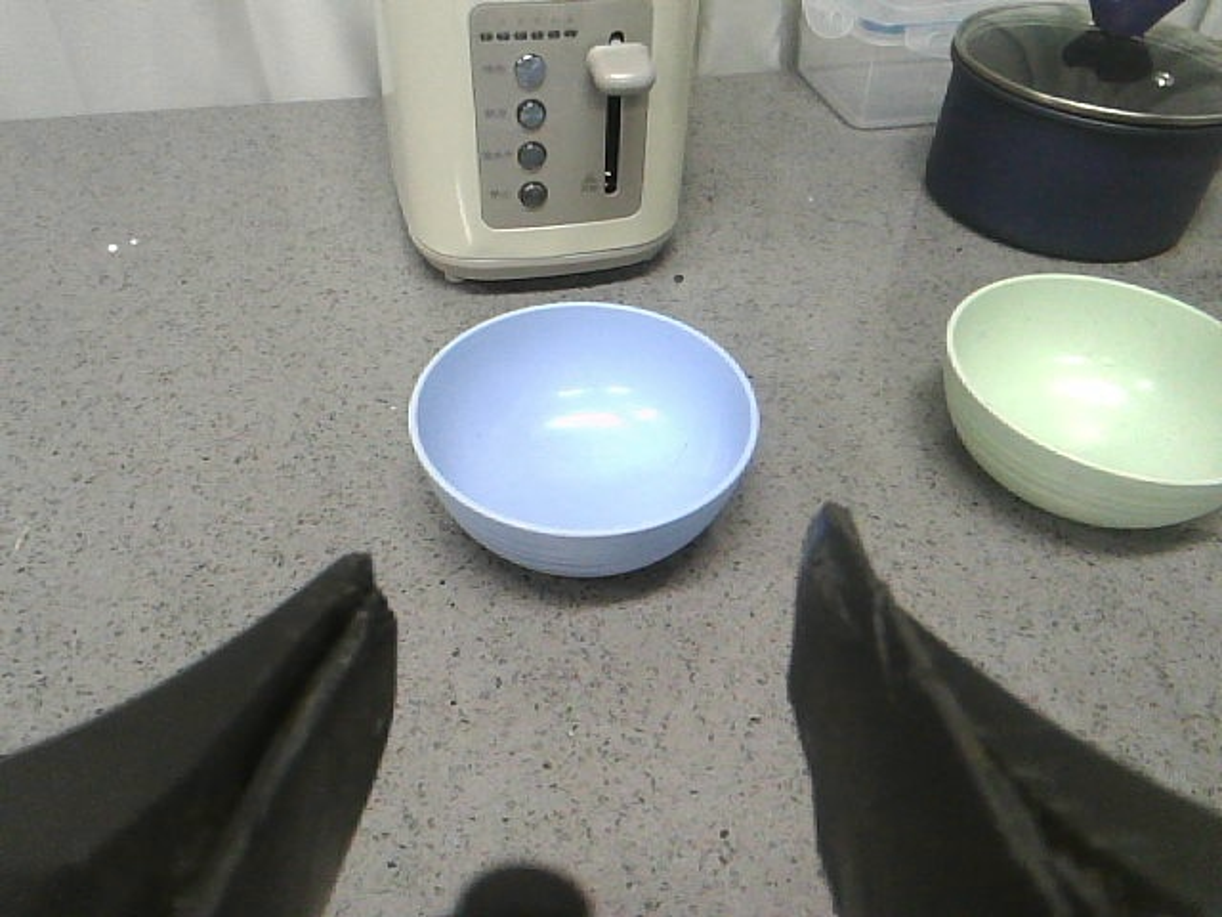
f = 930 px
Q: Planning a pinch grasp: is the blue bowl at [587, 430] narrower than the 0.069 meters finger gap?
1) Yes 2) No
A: 2
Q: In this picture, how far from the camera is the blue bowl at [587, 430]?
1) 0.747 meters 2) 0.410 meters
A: 2
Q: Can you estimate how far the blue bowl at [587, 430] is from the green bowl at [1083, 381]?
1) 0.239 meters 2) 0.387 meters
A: 1
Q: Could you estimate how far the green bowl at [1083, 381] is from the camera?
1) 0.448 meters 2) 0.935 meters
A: 1
